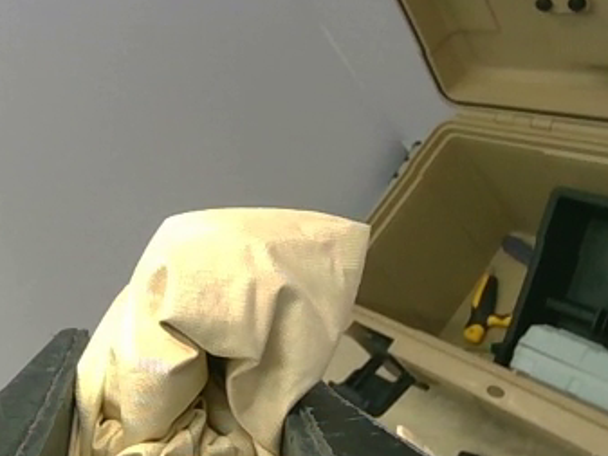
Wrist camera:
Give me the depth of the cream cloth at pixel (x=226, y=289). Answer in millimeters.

104 millimeters

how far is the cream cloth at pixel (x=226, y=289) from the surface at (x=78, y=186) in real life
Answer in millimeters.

753 millimeters

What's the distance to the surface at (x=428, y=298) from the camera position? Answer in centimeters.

83.1 centimeters

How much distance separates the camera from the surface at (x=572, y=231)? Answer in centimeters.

74.1 centimeters

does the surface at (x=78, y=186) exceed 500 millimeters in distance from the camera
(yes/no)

yes

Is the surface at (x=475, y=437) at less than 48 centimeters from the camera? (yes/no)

no

